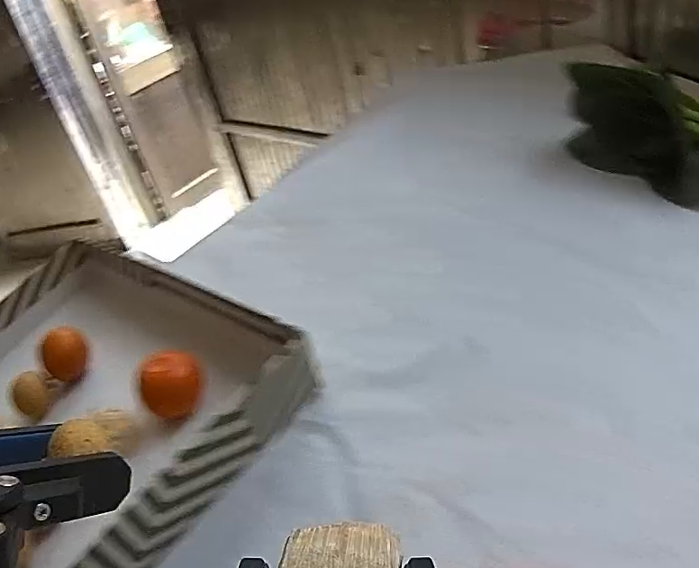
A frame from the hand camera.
nearer item, the surface at (566, 115) vs the surface at (526, 431): the surface at (526, 431)
the surface at (361, 565)/the surface at (419, 31) closer to camera: the surface at (361, 565)
farthest of the surface at (110, 63) and the surface at (284, 374): the surface at (110, 63)
straight-line distance the surface at (566, 115) to the surface at (110, 63): 1735 millimeters
depth to the surface at (234, 294): 326 millimeters
the surface at (284, 374) / the surface at (234, 294) distance: 109 millimeters
Euclidean distance the surface at (419, 31) to the surface at (526, 431): 639 millimeters
